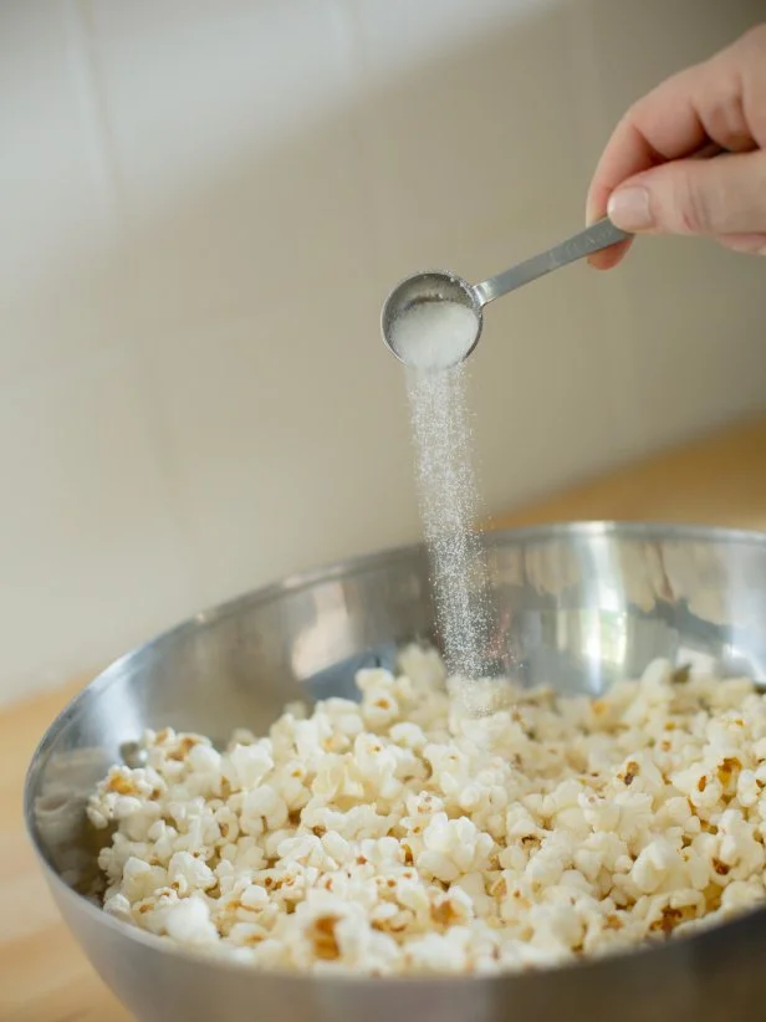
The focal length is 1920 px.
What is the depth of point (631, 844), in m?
0.492
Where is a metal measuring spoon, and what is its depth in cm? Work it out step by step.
Position in the image: (473, 300)
Edge pixels: (386, 342), (617, 228)
Apparent size = √((617 - 386)² + (342 - 228)²) = 258 px
Actual size ≈ 7.5 cm
Distance from the camera = focal length × actual size / apparent size = 1920 × 7.5 / 258 = 55.8 cm
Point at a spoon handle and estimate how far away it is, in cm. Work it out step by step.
Position in the image: (551, 260)
Edge pixels: (475, 295), (618, 228)
Apparent size = √((618 - 475)² + (295 - 228)²) = 158 px
Actual size ≈ 4.5 cm
Distance from the camera = focal length × actual size / apparent size = 1920 × 4.5 / 158 = 54.7 cm
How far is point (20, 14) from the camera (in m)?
0.624
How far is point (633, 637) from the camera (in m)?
0.585
